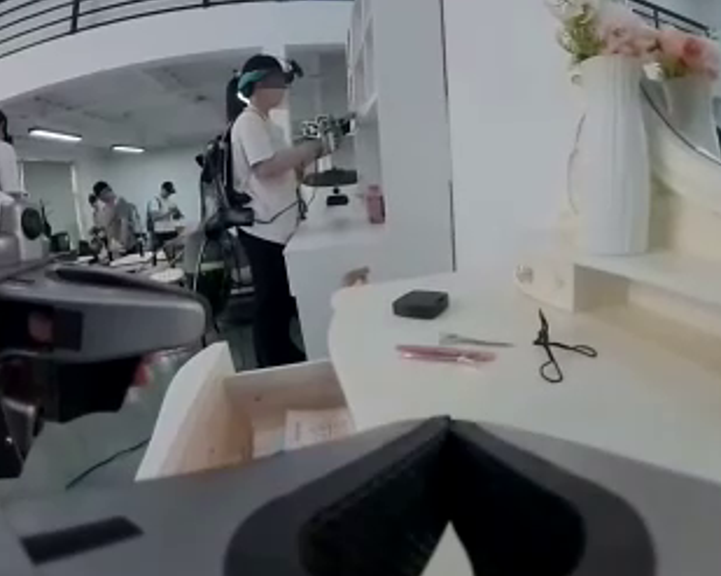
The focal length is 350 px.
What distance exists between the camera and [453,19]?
3.030ft

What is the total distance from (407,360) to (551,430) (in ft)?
0.583

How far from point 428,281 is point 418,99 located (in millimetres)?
781

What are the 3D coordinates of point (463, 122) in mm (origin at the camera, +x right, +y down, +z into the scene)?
(301, -519, 990)

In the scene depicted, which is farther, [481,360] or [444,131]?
[444,131]

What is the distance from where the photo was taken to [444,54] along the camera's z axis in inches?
41.36

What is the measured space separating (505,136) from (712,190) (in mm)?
554

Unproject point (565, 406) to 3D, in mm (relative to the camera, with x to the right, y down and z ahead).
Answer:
(165, 104, 254)

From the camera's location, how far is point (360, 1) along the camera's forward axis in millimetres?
1299

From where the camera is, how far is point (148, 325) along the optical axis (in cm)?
17.8

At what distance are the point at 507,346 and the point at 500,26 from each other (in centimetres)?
75.4

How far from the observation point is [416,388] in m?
0.332

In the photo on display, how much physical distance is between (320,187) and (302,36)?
5.093ft

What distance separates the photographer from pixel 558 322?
15.57 inches

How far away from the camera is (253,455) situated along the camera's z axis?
47.1cm

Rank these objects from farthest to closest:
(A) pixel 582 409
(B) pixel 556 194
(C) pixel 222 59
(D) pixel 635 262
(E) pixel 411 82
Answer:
(C) pixel 222 59, (E) pixel 411 82, (B) pixel 556 194, (D) pixel 635 262, (A) pixel 582 409

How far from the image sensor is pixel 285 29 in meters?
2.789

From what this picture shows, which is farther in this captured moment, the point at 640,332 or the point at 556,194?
the point at 556,194

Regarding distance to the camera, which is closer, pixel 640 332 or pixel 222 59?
pixel 640 332

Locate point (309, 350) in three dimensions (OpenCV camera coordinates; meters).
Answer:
(-0.189, 0.228, 1.318)

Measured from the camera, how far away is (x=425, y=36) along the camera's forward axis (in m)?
1.032

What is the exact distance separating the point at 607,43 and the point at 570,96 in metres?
0.219

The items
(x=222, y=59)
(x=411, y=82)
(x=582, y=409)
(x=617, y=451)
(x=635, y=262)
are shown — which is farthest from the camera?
(x=222, y=59)
